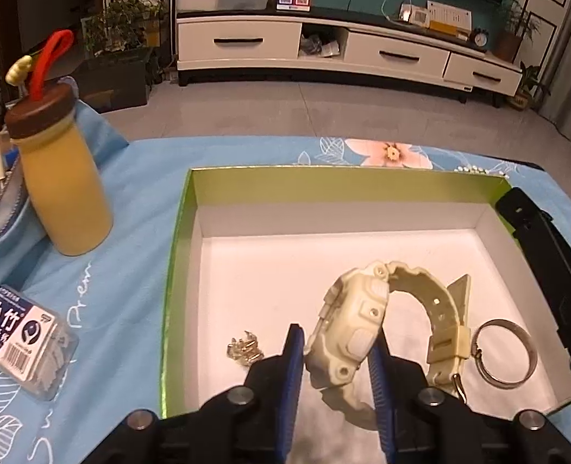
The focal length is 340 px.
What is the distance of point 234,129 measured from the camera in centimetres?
127.9

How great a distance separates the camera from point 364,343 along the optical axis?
9.5cm

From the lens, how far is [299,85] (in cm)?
162.1

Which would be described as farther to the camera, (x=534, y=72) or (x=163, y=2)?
(x=534, y=72)

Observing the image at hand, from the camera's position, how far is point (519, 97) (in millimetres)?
1833

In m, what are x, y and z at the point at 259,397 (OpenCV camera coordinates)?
(-0.008, 0.042, 0.078)

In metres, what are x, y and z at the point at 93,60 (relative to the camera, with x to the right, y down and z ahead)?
(-1.004, -0.863, 1.327)

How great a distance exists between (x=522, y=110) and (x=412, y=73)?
1.099 m

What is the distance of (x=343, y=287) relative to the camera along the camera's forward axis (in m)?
0.109

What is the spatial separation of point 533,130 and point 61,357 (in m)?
2.477

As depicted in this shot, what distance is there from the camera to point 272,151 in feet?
1.224

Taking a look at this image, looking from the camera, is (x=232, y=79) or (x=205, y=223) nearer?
(x=205, y=223)

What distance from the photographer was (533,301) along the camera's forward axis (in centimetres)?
21.8

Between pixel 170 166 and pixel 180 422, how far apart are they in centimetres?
31.3

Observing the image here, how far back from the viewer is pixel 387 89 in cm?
171.3

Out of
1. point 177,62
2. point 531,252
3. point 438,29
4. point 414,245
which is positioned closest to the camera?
point 531,252

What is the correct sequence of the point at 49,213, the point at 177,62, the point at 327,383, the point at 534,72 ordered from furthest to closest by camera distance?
the point at 534,72
the point at 177,62
the point at 49,213
the point at 327,383

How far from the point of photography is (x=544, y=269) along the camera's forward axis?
11.7 centimetres

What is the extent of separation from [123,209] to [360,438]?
283 millimetres

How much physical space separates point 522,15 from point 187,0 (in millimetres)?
2044

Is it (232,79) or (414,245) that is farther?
(232,79)

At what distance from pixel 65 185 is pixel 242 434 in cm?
24.3

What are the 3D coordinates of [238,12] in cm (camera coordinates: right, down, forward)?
(-25.5, -101.4, 130.3)
